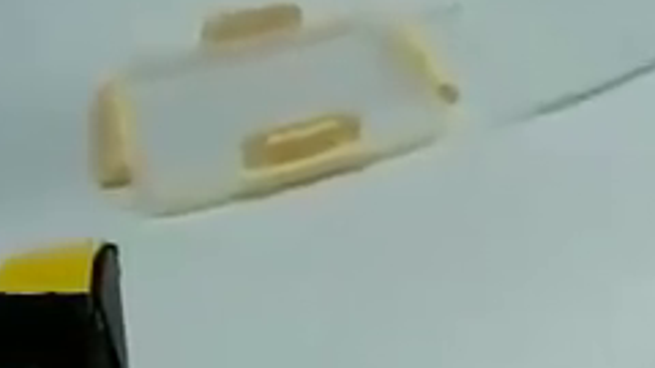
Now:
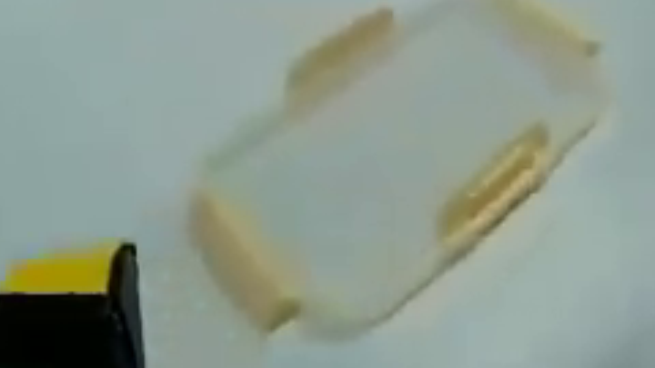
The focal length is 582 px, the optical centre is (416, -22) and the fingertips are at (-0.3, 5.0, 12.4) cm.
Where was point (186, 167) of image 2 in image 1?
[109, 70]
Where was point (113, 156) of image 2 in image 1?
[66, 51]
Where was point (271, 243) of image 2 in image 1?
[138, 138]
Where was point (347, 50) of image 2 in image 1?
[260, 29]
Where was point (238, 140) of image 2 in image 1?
[154, 65]
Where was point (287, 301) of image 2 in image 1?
[126, 175]
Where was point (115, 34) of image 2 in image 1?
out of view
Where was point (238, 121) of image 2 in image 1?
[161, 51]
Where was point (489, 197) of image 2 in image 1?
[294, 153]
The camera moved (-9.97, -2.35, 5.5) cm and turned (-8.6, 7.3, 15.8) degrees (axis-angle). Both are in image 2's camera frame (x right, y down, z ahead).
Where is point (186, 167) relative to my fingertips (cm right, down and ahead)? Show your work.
In image 1: (109, 70)
Lens distortion: too large to triangulate
Depth ≈ 24.4 cm
Right of the camera ≈ -10.6 cm
Down from the camera ≈ 8.8 cm
From the fingertips = (right, down, depth) - fingertips = (-10.6, 8.8, 24.4) - (-0.3, 5.0, 12.4) = (-10.3, 3.8, 12.0) cm
Would closing now pinch that exact spot? no
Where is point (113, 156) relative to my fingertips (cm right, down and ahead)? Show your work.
In image 1: (66, 51)
Lens distortion: too large to triangulate
Depth ≈ 24.7 cm
Right of the camera ≈ -14.8 cm
Down from the camera ≈ 8.7 cm
From the fingertips = (right, down, depth) - fingertips = (-14.8, 8.7, 24.7) - (-0.3, 5.0, 12.4) = (-14.5, 3.7, 12.3) cm
Would closing now pinch that exact spot? no
